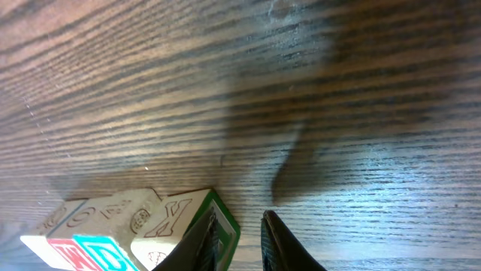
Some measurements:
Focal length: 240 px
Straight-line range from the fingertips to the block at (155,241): 3.3 centimeters.
